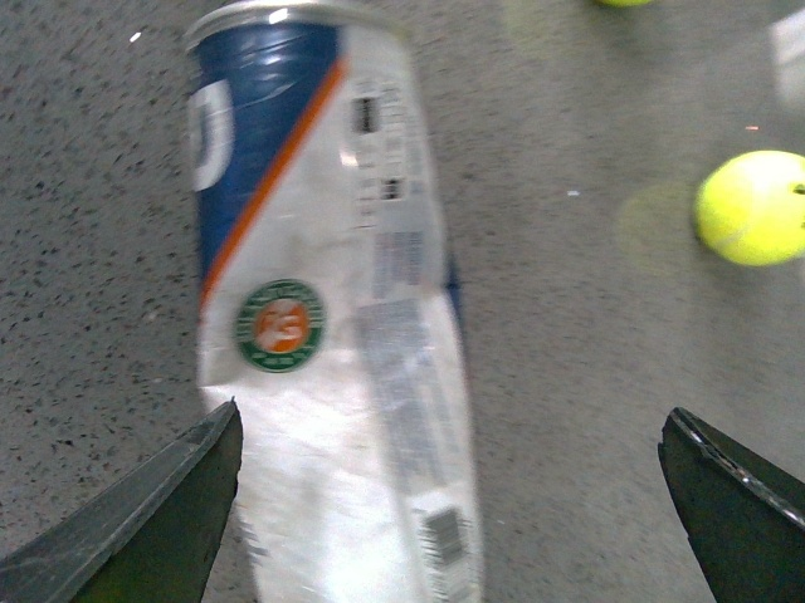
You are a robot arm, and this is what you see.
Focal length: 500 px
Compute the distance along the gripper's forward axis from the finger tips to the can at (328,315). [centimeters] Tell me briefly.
5.3 centimetres.

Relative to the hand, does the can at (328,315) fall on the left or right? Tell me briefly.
From what I can see, left.

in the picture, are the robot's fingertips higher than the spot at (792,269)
No.

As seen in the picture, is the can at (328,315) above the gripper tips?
Yes.

